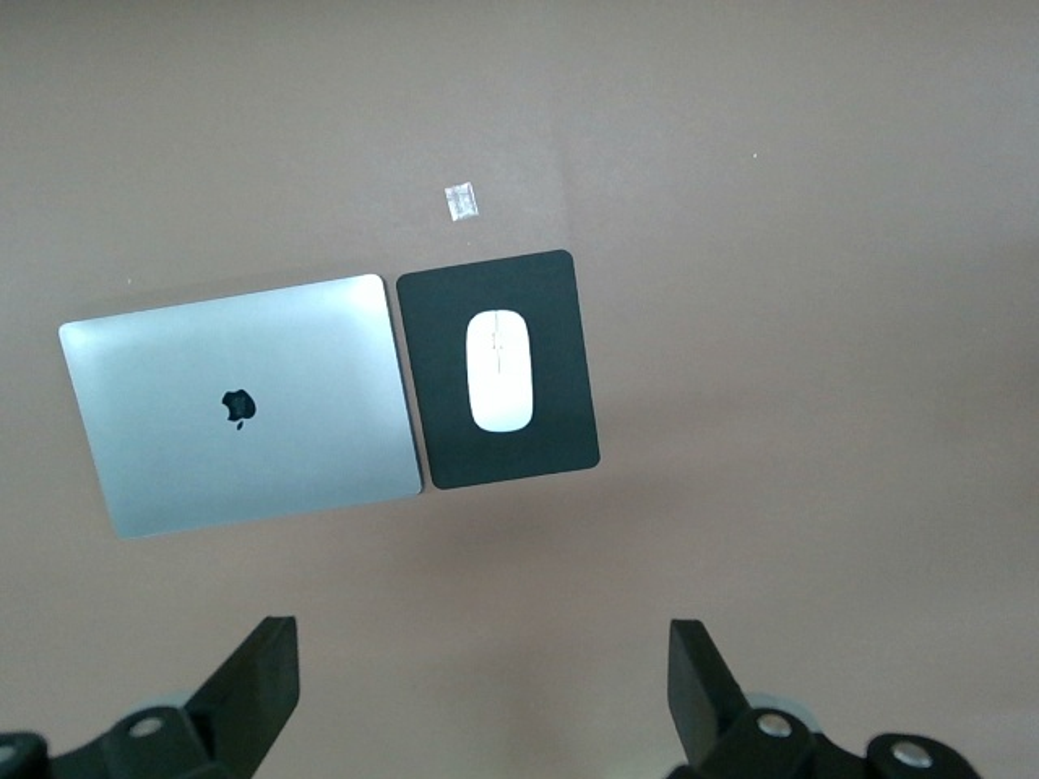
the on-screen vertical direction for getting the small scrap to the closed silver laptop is down
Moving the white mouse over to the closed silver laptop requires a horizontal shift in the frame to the left.
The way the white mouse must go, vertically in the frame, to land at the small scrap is up.
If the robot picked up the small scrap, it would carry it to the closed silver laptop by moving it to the left in the frame.
